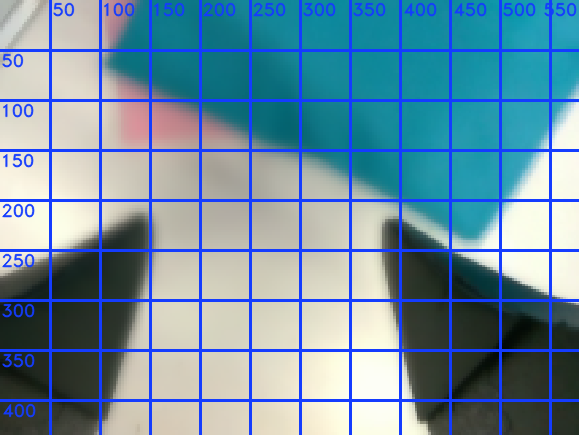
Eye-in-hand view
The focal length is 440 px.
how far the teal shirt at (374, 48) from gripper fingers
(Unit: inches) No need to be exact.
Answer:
5
